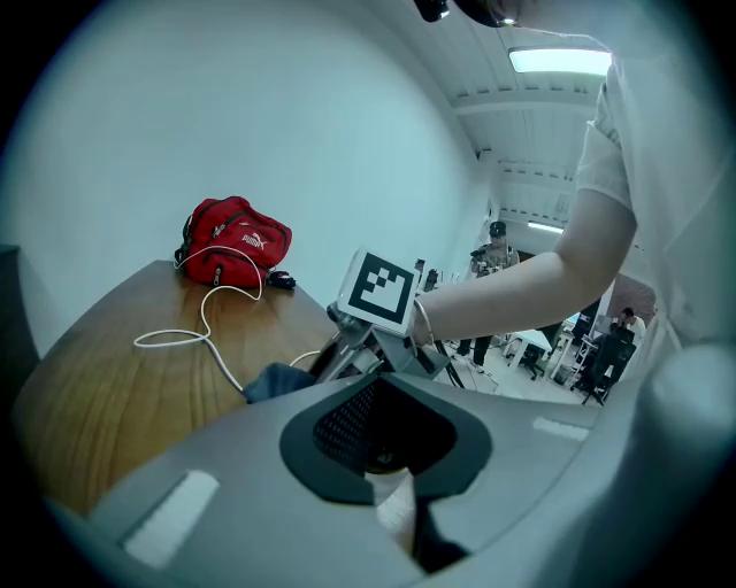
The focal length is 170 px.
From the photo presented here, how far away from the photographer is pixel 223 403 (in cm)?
14.5

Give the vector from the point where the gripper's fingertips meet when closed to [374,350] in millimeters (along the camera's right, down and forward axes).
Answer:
(-5, 2, 48)

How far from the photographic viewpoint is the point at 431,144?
3.978 feet

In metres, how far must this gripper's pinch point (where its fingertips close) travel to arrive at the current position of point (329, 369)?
0.064

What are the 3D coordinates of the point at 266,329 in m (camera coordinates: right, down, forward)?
(-0.221, 0.079, 0.330)

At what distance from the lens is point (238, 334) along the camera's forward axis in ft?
0.907

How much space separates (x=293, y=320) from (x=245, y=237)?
33.8 cm

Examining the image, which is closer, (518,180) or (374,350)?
(374,350)

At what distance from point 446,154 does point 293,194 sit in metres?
1.591

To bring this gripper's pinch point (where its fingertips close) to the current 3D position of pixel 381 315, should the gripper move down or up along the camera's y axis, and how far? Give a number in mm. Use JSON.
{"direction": "up", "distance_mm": 33}

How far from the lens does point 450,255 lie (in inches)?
79.62

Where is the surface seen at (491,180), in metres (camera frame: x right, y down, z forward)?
(1.660, -1.540, 1.875)

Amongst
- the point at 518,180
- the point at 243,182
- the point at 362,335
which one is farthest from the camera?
the point at 518,180

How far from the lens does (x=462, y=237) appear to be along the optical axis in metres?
2.076

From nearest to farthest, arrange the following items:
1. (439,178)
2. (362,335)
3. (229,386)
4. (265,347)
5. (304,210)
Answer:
1. (362,335)
2. (229,386)
3. (265,347)
4. (304,210)
5. (439,178)

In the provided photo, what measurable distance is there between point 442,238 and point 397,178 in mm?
918

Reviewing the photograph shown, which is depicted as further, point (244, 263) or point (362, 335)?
point (244, 263)

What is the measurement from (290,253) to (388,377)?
0.877m

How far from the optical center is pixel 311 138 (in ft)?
2.180

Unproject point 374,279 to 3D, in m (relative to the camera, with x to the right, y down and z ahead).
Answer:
(0.003, -0.011, 0.151)

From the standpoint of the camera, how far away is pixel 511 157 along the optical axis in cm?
173.4

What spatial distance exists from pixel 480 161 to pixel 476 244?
1251 mm

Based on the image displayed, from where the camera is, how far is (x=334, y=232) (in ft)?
3.121

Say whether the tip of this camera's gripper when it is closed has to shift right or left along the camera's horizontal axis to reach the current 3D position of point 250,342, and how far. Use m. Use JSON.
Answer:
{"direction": "left", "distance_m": 0.225}

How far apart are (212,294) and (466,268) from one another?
2.418 metres

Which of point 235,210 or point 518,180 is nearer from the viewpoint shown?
point 235,210

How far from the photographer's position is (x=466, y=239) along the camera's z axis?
2.053 meters
